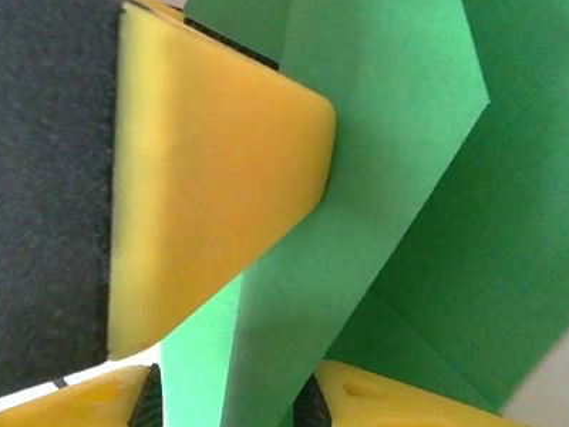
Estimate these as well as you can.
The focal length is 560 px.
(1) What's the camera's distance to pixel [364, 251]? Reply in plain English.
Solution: The depth is 7.8 cm.
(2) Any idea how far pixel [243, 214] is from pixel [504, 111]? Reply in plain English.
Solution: Estimated: 4.9 cm.
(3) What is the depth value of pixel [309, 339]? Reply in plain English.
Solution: Depth: 8.4 cm.
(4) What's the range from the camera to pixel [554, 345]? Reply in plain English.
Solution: The depth is 8.7 cm.
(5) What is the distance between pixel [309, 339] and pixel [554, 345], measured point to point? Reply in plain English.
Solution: Roughly 3.5 cm.
